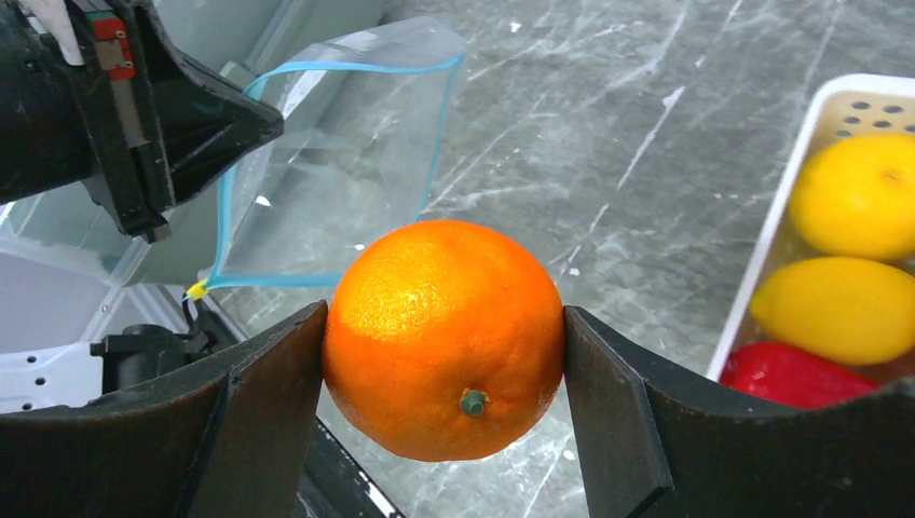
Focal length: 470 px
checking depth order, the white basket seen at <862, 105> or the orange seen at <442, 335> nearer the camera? orange
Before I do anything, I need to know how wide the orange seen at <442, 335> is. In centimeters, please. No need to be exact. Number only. 7
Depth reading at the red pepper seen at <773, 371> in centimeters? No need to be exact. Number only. 26
